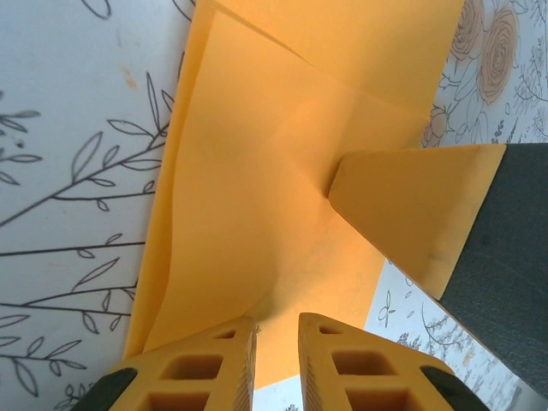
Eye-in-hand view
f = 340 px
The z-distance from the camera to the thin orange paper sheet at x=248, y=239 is 0.084m.
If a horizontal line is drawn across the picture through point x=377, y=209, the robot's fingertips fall below it.
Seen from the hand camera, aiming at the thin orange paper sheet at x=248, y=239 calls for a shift up.
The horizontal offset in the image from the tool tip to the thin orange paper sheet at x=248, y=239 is 0.007m left.
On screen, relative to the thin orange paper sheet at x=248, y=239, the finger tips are lower.
